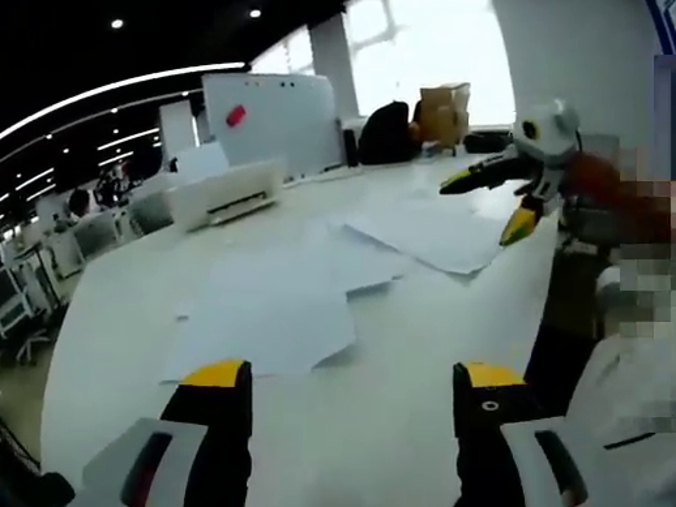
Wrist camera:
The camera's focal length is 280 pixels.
### How far away does the white table at pixel (388, 446) sit from the point where this was shot in meters?
Maybe 0.14 m.

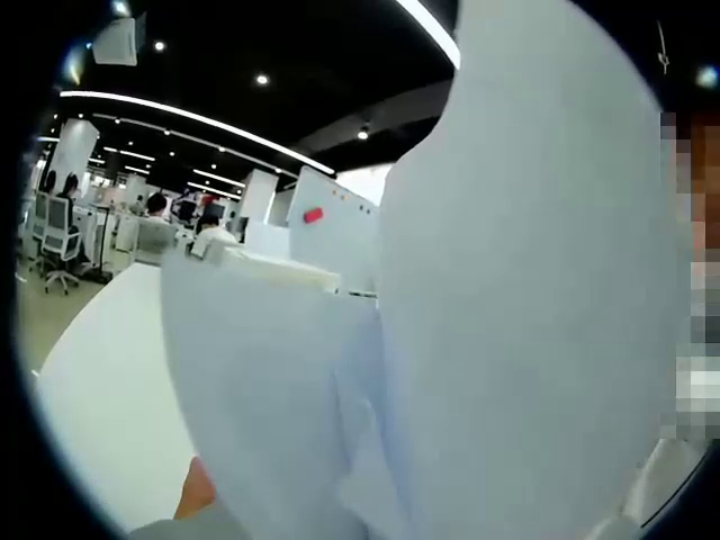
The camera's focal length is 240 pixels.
### How far away does the spot at pixel (236, 138) sit from the point where this was shot in meters?
Maybe 3.74 m.

